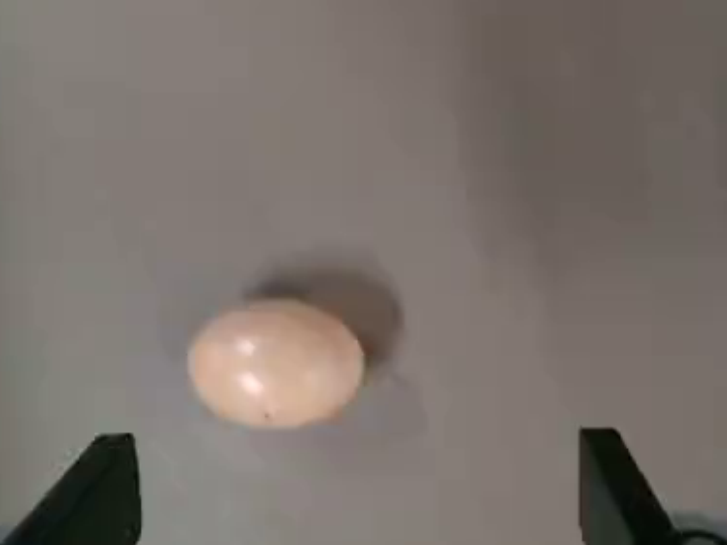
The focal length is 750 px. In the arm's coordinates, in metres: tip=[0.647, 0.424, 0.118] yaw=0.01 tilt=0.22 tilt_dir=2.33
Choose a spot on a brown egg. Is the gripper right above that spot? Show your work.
Brown egg: pixel (277, 362)
Spot straight below the gripper: (431, 343)
Offset right in the image ~ -0.045 m
Offset up in the image ~ -0.002 m
Image right, in the arm's axes = (cos(yaw), sin(yaw)) = (cos(0.01), sin(0.01)) = (1.000, 0.010)
Image up, in the arm's axes = (-sin(yaw), cos(yaw)) = (-0.010, 1.000)
Move = offset right * image right + offset up * image up = -0.045 * (1.000, 0.010) + (-0.002) * (-0.010, 1.000) = (-0.045, -0.002) m
New position = tip + move = (0.647, 0.424) + (-0.045, -0.002) = (0.602, 0.422) m
Distance to move = sqrt((-0.045)**2 + (-0.002)**2) = 0.045 m
Lined up (within 0.02 m)? 0.045 >= 0.02, so no
